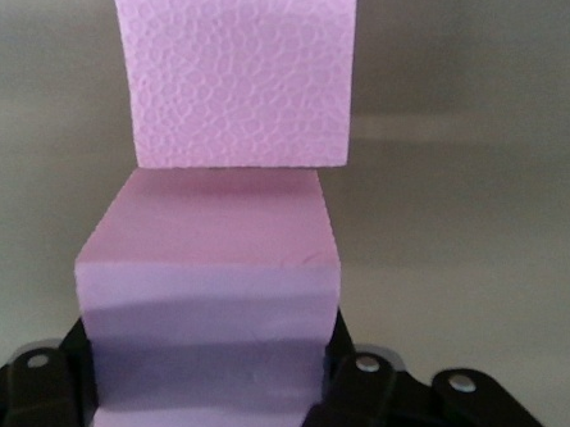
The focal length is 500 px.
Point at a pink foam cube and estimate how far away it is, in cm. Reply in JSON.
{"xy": [208, 271], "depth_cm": 11.7}
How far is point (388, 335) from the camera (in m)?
0.242
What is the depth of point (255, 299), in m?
0.119
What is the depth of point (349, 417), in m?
0.088
